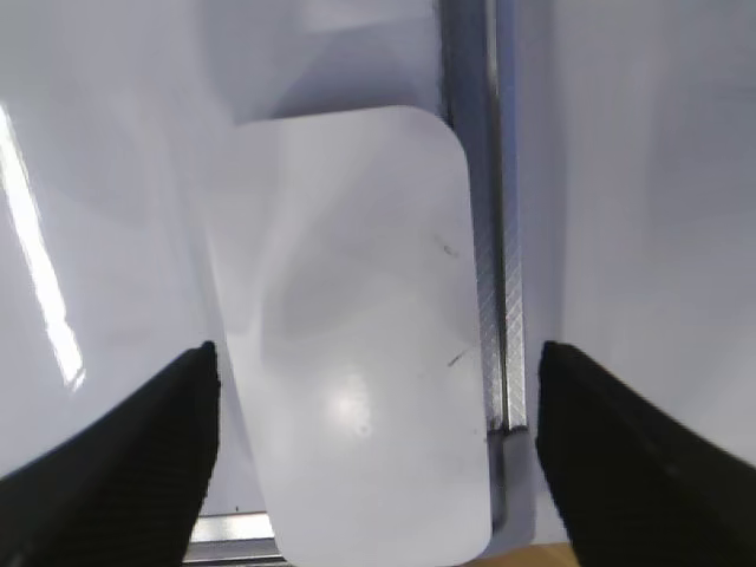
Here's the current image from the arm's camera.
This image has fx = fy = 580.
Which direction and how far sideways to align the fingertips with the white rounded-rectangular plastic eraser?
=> 0.003 m left
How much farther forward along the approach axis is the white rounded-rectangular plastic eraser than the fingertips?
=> 0.019 m
